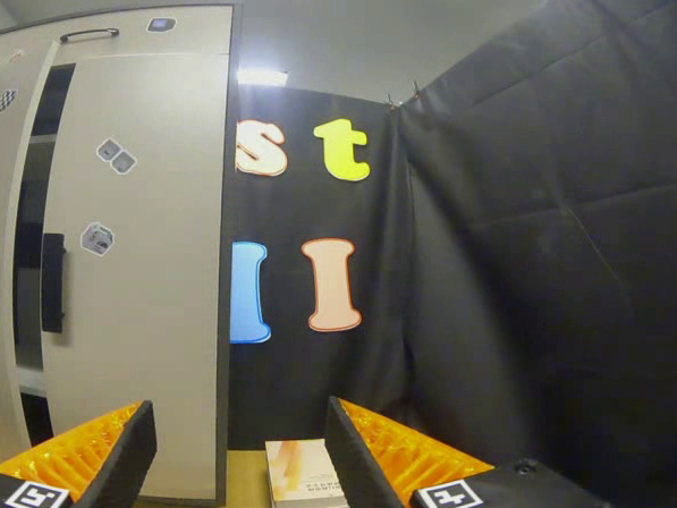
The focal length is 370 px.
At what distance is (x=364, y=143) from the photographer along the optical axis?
1.310 metres

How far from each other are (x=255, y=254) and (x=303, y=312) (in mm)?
254

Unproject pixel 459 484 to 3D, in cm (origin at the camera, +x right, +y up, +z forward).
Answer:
(4.0, -7.0, 7.6)

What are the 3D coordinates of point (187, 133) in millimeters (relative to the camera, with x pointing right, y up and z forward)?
(-208, 200, 457)

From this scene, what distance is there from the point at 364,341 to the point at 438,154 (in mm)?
735

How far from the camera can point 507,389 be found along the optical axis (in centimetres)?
78.7

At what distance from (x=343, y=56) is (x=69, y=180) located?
1.415m

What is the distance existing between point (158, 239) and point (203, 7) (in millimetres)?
528

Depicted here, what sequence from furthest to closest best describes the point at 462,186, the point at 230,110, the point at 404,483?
the point at 462,186 > the point at 230,110 > the point at 404,483

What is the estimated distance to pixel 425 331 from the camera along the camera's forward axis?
3.545ft

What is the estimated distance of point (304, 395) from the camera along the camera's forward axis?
40.12 inches

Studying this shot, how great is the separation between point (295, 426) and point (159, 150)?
96.0 cm

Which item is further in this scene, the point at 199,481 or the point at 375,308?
the point at 375,308

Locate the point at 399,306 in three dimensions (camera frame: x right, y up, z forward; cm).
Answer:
(21.2, -19.7, 119.4)

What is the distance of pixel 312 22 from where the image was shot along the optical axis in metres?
1.271

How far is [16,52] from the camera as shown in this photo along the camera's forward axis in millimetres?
376

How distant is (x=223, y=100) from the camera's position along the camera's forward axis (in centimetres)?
47.9

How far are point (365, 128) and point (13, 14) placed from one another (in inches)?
106.97

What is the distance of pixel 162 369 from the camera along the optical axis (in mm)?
429

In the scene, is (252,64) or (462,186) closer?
(462,186)

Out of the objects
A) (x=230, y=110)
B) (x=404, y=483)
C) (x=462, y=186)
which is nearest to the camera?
(x=404, y=483)

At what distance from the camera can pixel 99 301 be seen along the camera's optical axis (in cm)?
40.4

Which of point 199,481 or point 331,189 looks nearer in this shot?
point 199,481
